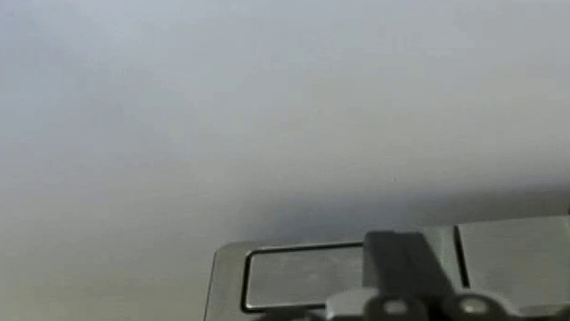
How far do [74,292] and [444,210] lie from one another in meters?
0.177

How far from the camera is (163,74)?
239 mm

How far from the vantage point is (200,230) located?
11.38 inches

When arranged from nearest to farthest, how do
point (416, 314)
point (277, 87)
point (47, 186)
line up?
point (416, 314), point (277, 87), point (47, 186)

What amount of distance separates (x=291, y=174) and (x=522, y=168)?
8.8 centimetres

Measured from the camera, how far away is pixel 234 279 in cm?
26.5

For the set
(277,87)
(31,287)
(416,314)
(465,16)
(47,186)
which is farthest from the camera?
(31,287)

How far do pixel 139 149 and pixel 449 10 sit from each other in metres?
0.124

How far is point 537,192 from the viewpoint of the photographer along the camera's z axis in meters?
0.267

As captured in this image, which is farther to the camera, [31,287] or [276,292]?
[31,287]

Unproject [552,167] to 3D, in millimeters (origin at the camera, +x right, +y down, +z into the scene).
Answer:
(100, 3, 258)

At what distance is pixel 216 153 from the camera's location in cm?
26.2

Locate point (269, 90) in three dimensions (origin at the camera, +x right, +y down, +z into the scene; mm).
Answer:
(-6, -24, 242)

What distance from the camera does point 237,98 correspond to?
0.245 meters

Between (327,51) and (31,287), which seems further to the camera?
(31,287)

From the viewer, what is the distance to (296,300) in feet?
0.815

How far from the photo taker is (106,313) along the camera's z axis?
33.0 centimetres

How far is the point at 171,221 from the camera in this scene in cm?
28.7

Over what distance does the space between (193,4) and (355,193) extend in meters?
0.099

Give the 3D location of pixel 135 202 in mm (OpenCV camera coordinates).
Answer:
(-62, 17, 280)

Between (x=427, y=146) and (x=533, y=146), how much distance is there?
0.126 feet

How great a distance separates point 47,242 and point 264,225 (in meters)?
0.098

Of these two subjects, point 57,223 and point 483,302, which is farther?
point 57,223
